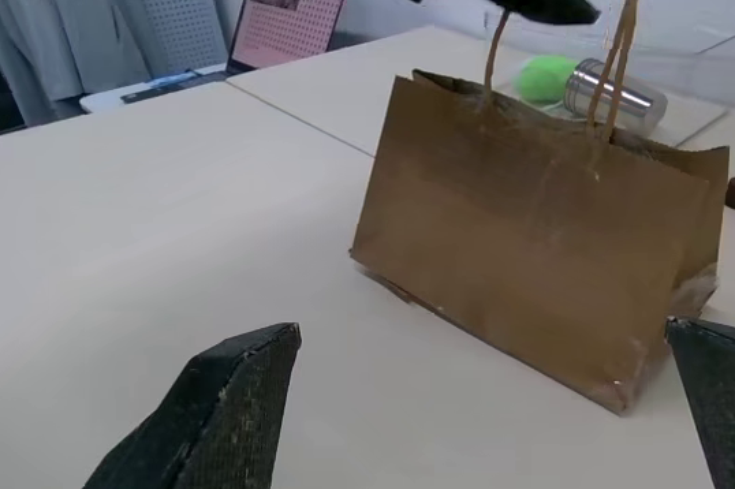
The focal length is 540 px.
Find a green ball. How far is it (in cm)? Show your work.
Pixel: (541, 81)
Edge pixels: (523, 69), (565, 87)
Size in the image = sqrt((565 - 523)^2 + (87 - 69)^2) = 46 px
Actual size: about 5.3 cm
Depth = focal length * actual size / size in the image = 540 * 5.3 / 46 = 62.2 cm
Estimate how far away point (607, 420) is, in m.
0.28
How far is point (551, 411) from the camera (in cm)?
28.2
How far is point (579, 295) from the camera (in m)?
0.28
